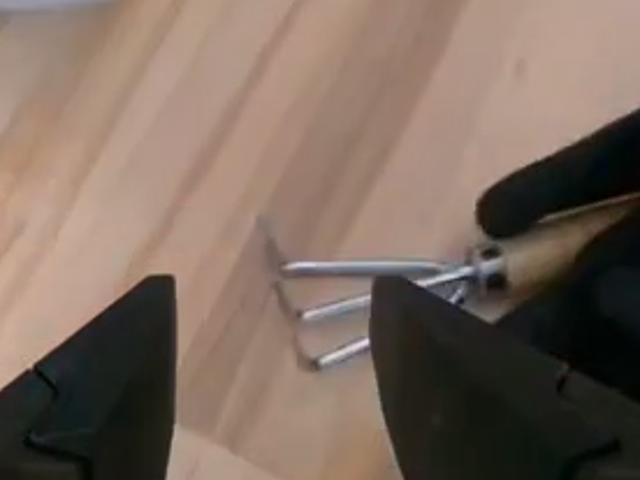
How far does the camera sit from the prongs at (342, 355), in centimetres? 21.5 centimetres or so.
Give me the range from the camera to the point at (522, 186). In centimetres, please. Approximately 20.1 centimetres.
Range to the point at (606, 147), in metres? 0.196 metres.
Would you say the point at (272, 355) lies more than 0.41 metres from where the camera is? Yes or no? No.
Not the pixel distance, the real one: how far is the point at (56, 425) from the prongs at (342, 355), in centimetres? 15.5 centimetres
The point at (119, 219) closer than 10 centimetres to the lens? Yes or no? No.
